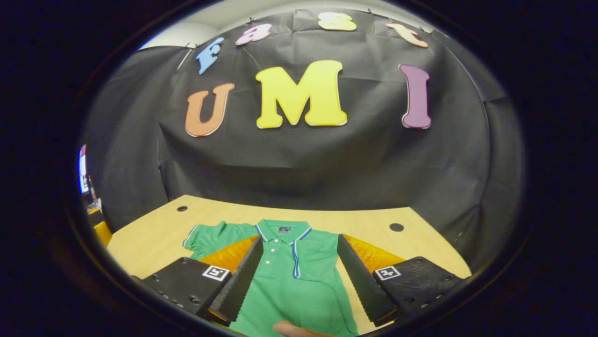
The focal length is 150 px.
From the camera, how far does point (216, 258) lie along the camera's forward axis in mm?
84

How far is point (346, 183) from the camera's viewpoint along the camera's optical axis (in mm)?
551

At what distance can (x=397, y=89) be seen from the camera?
1.218 feet

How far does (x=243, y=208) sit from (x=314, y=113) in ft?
1.645

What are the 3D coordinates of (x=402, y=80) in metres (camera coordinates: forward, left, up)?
(0.347, -0.385, 0.392)

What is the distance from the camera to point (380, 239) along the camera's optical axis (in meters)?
0.350

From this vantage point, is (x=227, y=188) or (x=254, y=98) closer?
(x=254, y=98)

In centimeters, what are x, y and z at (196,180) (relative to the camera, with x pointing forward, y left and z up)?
(65.5, 55.4, -4.6)

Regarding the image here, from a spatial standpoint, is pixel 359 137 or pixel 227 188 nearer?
pixel 359 137

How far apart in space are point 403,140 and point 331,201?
0.394 m

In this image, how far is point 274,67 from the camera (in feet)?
1.526

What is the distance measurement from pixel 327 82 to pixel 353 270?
1.917 feet

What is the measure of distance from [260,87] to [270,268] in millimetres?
694

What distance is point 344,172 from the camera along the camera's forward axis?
53.6 centimetres

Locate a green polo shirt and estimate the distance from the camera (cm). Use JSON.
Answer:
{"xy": [289, 280], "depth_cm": 23.6}

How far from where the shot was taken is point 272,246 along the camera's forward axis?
0.346 metres

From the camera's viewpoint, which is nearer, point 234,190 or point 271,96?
point 271,96

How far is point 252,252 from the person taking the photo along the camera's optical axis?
0.106 meters

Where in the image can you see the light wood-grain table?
[150, 236]
